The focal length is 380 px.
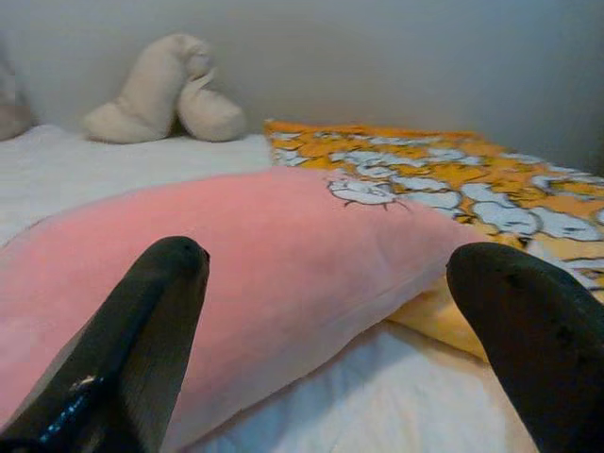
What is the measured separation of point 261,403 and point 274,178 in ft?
0.633

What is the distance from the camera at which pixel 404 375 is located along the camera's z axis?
13.19 inches

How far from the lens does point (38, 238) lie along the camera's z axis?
0.279m

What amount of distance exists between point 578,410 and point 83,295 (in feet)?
0.770

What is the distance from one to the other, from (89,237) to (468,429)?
0.313 meters

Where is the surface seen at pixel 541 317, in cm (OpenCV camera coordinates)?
(4.4, 1.7, 7.0)

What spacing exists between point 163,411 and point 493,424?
1.009 feet

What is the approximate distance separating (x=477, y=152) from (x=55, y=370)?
121.9 centimetres

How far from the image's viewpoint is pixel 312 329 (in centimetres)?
26.3

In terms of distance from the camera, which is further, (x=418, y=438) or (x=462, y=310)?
(x=418, y=438)

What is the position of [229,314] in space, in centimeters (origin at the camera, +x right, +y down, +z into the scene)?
(-4.3, 5.5, 23.0)

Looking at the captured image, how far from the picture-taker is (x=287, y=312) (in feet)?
0.818

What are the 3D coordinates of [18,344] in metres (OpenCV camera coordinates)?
(-0.148, 0.064, 0.201)

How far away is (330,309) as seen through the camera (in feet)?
0.889

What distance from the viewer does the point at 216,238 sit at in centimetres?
26.8

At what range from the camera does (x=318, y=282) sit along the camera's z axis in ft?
0.878

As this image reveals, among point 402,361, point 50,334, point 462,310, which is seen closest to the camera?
point 462,310

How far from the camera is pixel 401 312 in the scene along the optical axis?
375 millimetres

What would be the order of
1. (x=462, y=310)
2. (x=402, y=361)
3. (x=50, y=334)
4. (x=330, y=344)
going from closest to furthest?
(x=462, y=310)
(x=50, y=334)
(x=330, y=344)
(x=402, y=361)

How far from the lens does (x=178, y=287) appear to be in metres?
0.081

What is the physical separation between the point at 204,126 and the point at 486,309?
1.138m

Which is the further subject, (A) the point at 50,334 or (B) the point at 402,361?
(B) the point at 402,361

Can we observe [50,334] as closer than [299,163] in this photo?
Yes
